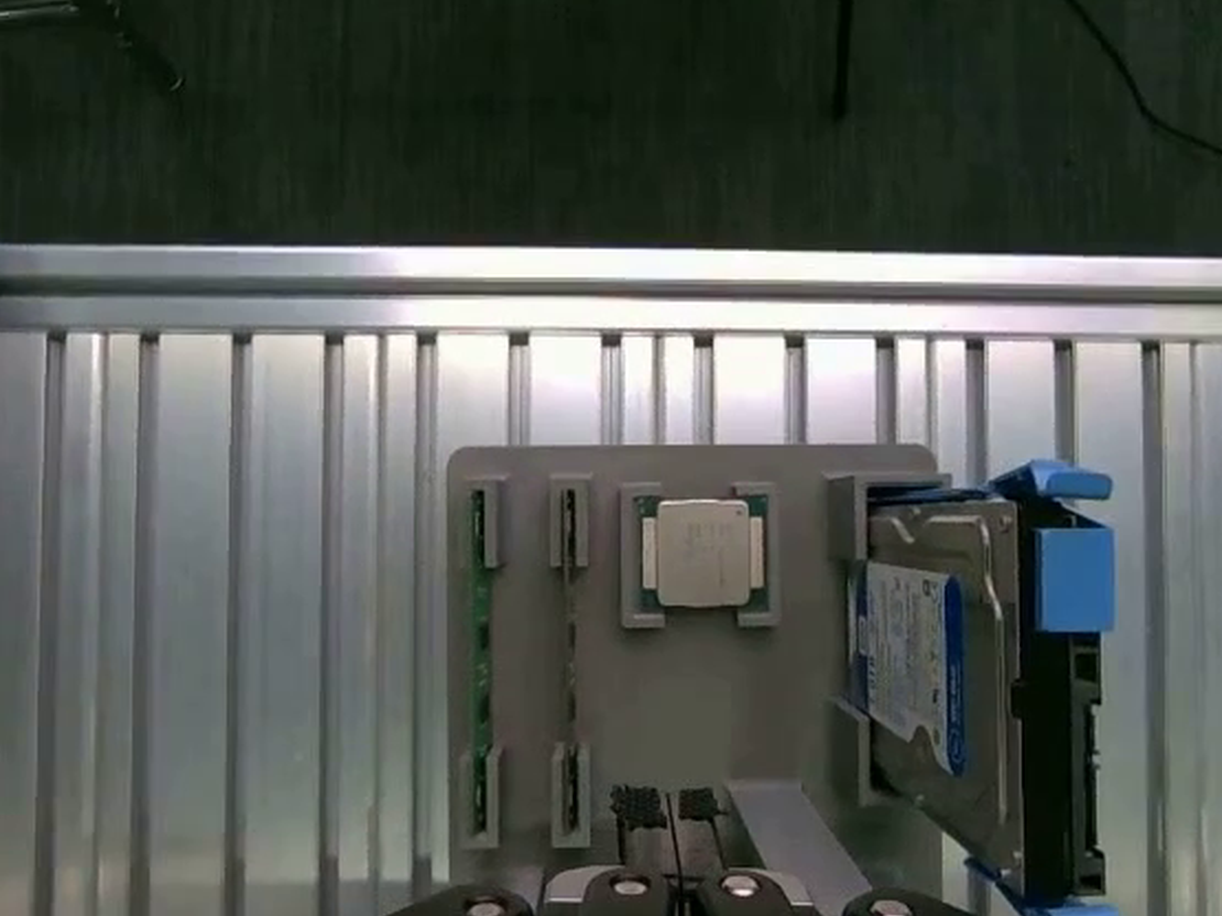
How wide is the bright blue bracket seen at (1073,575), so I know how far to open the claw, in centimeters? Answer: Just about 2.0 centimeters.
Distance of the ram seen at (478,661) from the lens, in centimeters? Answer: Looks like 34.4 centimeters.
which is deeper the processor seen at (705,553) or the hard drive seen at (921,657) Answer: The processor, by depth.
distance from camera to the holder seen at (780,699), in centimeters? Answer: 36.4 centimeters or so.
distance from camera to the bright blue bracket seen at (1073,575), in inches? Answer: Close to 8.5 inches.
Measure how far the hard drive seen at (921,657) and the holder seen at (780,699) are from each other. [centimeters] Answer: It comes to 9.6 centimeters.
